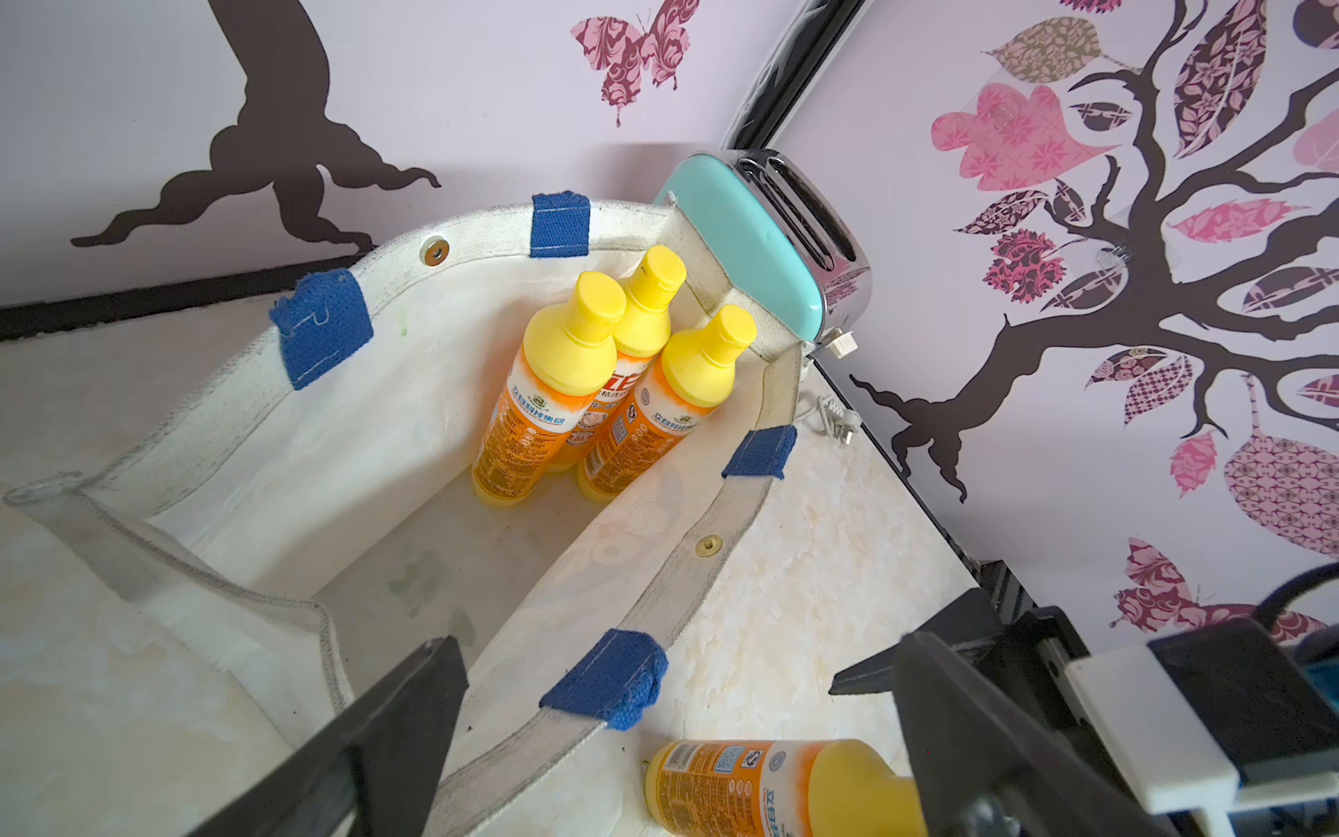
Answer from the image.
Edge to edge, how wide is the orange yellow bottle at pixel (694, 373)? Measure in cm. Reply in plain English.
Maybe 5.0cm.
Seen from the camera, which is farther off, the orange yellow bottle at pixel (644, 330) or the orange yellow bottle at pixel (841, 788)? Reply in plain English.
It would be the orange yellow bottle at pixel (644, 330).
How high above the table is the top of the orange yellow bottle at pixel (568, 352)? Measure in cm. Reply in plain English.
It reaches 23.9cm.
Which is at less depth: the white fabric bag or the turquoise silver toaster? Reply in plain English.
The white fabric bag is in front.
